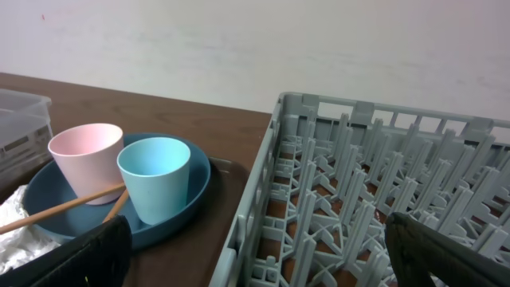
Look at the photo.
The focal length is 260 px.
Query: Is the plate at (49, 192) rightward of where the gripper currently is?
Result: no
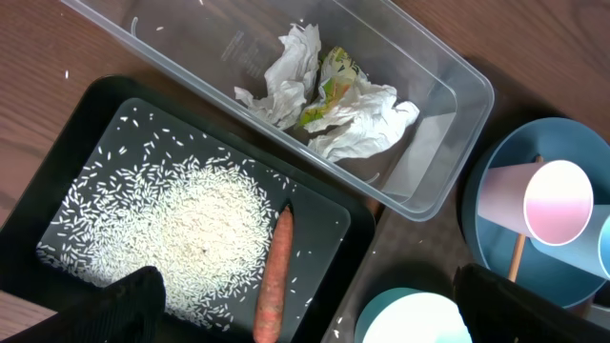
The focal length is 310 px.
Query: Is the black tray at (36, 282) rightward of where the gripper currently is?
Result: no
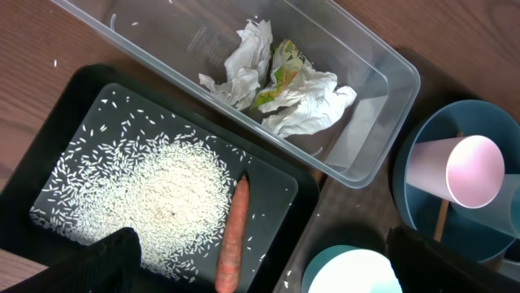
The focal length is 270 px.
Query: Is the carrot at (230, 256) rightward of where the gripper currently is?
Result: no
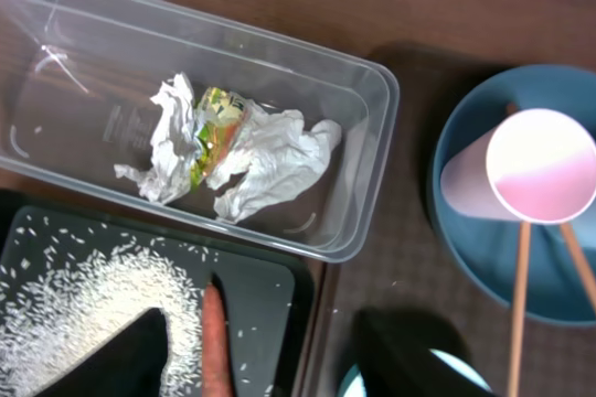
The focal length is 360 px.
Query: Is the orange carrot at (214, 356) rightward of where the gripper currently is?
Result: no
